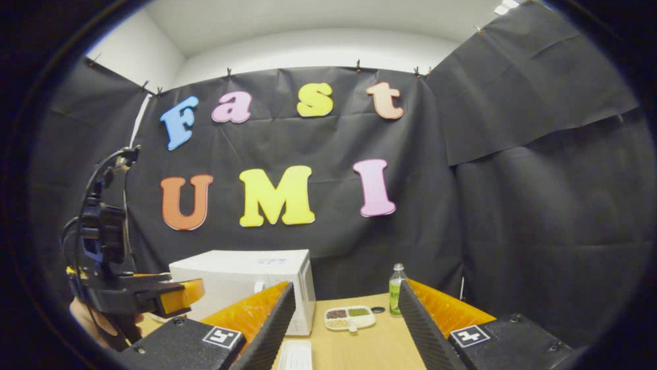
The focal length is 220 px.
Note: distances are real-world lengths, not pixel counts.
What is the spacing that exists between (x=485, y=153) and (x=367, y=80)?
809mm

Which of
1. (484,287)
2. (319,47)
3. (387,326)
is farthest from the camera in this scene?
(319,47)

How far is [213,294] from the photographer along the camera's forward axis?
47.0 centimetres

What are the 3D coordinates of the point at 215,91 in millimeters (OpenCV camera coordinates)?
(-691, -657, 1025)

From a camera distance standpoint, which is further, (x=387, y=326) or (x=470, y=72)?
(x=470, y=72)

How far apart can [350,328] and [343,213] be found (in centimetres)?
54.7

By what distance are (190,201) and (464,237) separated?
4.439ft

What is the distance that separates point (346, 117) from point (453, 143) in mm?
558

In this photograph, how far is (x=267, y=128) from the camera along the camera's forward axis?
1005mm

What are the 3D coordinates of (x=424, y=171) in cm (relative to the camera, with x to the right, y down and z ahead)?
(46.4, -7.9, 94.0)

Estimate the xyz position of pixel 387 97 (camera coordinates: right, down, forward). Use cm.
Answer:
(32.0, -56.6, 105.7)

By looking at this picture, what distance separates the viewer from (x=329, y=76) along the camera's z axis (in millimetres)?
1093

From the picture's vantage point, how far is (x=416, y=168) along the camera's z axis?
95.8 cm

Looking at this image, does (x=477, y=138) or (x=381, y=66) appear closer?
(x=477, y=138)

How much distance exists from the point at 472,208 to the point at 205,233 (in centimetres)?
124.4

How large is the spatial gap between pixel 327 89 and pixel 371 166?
56.1cm

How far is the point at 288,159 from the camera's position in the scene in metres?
0.977

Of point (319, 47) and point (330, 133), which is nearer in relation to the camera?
point (330, 133)

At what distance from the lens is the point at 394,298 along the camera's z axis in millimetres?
528

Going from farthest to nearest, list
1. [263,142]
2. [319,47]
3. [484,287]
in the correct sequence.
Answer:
[319,47] > [263,142] > [484,287]

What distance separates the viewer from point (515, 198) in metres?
0.516

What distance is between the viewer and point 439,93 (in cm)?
96.9

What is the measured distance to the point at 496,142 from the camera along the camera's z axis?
61.0cm
